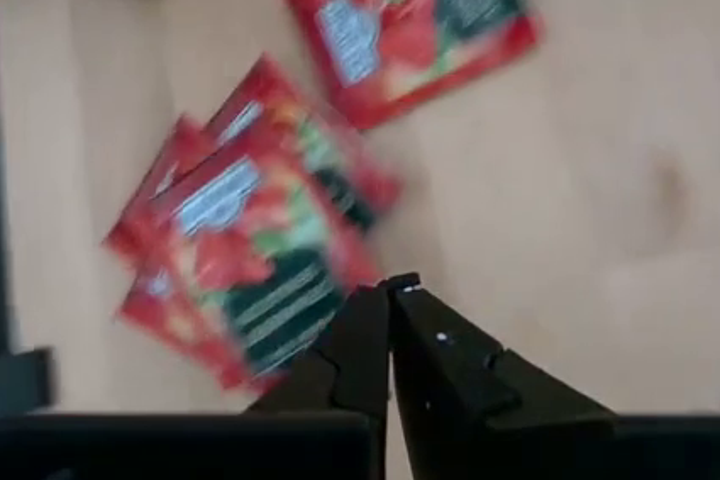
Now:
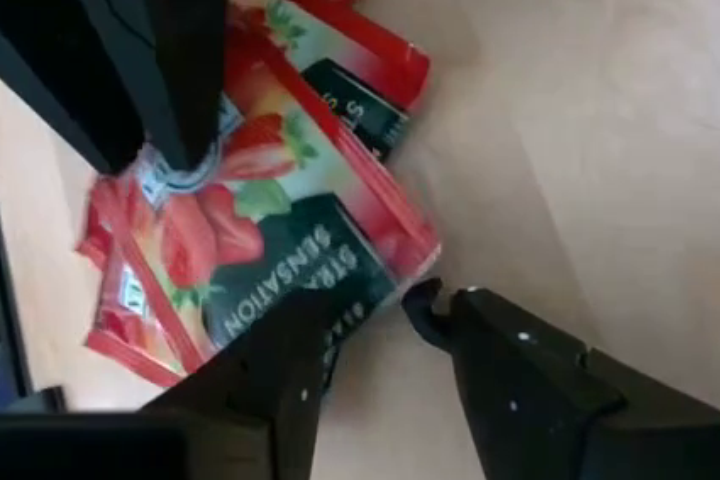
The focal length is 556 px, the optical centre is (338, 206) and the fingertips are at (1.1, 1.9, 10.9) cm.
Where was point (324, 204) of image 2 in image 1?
[314, 253]
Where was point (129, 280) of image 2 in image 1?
[161, 277]
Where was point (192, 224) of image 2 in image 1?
[219, 250]
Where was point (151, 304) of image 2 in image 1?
[178, 296]
